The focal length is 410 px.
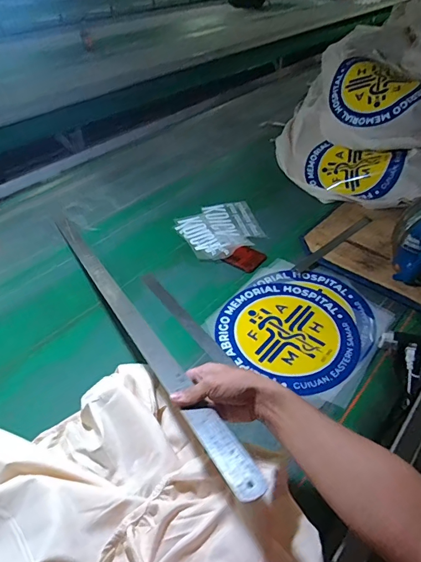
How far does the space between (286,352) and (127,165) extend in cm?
91.8

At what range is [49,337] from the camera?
0.878 m

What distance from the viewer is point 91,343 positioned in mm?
862

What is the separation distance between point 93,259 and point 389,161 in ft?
2.796

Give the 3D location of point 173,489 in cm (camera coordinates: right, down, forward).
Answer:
(-5.3, 29.7, 58.5)

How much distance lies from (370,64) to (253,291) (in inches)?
30.68

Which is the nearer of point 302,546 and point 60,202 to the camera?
point 302,546

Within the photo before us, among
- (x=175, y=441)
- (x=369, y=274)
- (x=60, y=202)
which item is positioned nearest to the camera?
(x=175, y=441)

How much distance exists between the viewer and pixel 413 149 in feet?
3.759

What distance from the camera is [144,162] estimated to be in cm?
143.7

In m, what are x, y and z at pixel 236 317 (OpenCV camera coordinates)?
(0.057, 0.080, 0.895)

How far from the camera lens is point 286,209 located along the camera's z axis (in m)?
1.185

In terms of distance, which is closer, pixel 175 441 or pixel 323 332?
pixel 175 441

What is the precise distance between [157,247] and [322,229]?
0.446 metres

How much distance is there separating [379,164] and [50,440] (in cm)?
107.9

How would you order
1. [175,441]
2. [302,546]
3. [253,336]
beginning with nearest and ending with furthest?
[302,546] < [175,441] < [253,336]

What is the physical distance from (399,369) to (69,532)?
626mm

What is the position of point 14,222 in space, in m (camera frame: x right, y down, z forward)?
(-0.575, -0.172, 1.204)

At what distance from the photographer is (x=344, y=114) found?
3.974 ft

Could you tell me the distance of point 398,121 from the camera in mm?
1115

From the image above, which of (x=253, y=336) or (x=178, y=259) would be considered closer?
(x=253, y=336)

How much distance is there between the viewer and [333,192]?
1205 mm

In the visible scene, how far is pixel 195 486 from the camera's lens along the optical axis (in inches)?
22.66
